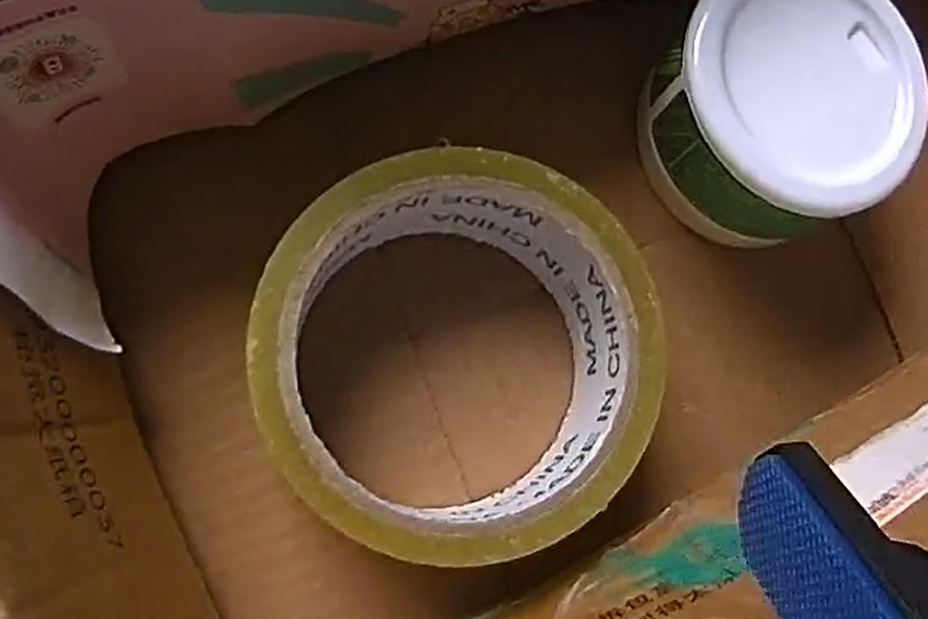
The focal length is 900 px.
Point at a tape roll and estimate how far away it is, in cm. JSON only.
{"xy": [484, 196], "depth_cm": 20.6}
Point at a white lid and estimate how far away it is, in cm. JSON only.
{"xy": [806, 85], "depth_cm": 19.7}
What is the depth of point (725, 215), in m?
0.217
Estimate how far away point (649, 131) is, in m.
0.229
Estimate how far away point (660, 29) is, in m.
0.250
